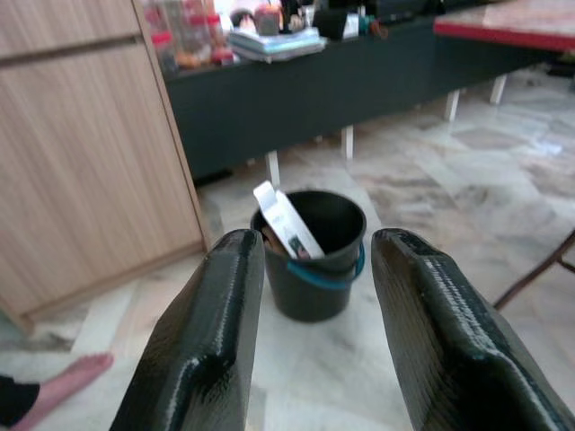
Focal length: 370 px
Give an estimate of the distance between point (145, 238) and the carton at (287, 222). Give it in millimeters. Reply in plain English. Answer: The distance of point (145, 238) from the carton at (287, 222) is about 437 millimeters.
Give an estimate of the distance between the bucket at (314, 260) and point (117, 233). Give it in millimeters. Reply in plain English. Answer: The distance of the bucket at (314, 260) from point (117, 233) is about 584 millimeters.
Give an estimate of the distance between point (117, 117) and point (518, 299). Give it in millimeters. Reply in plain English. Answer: The distance of point (117, 117) from point (518, 299) is about 1170 millimeters.
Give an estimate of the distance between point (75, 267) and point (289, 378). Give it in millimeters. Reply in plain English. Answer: The distance of point (75, 267) from point (289, 378) is about 661 millimeters.
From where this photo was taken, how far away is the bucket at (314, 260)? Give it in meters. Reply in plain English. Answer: The camera sees the bucket at (314, 260) at a depth of 0.806 meters.
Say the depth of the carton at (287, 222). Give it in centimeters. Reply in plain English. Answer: Seen from the camera, the carton at (287, 222) lies at a depth of 97.3 centimeters.
